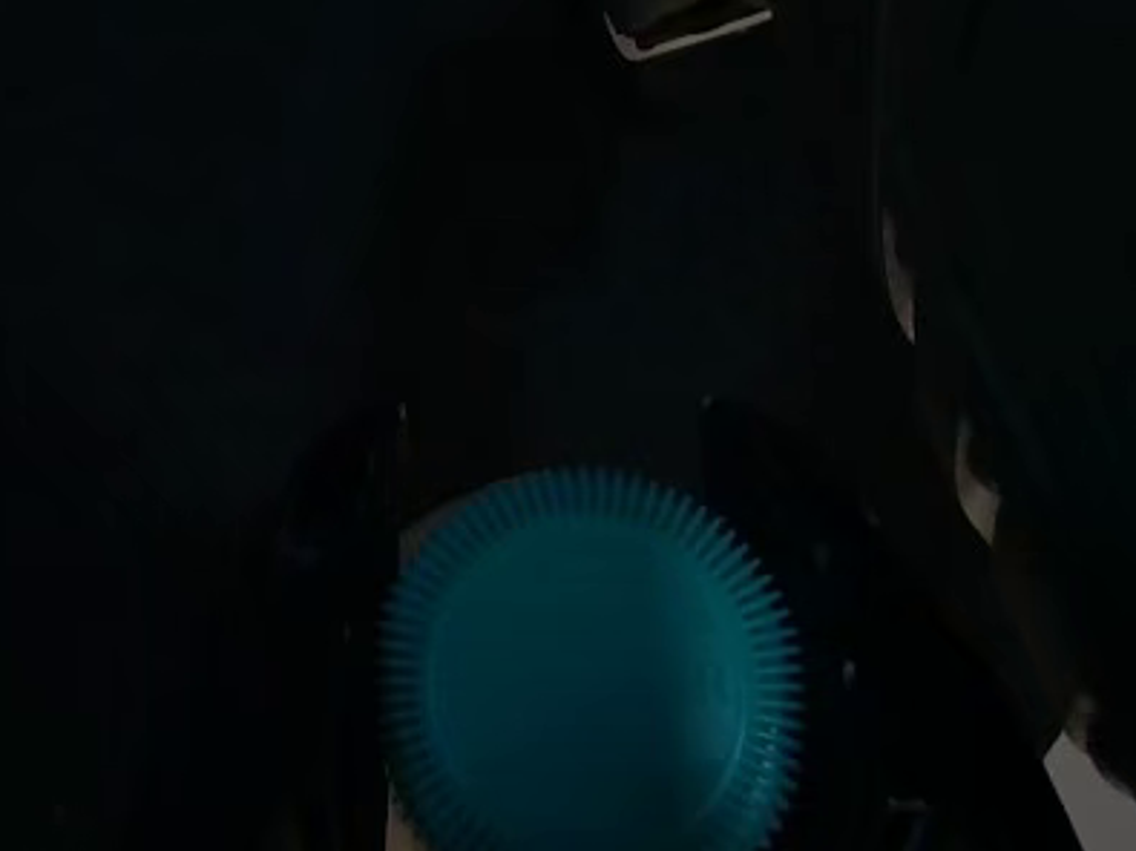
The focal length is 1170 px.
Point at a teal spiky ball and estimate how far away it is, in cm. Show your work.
Position in the image: (591, 651)
Edges: (383, 700), (798, 700)
Apparent size = 798 − 383 = 415 px
Real size ≈ 2.6 cm
Distance = focal length × real size ÷ apparent size = 1170 × 2.6 ÷ 415 = 7.3 cm
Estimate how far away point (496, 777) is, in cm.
7.3
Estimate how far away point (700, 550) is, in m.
0.076
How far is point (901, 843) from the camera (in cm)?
6.5
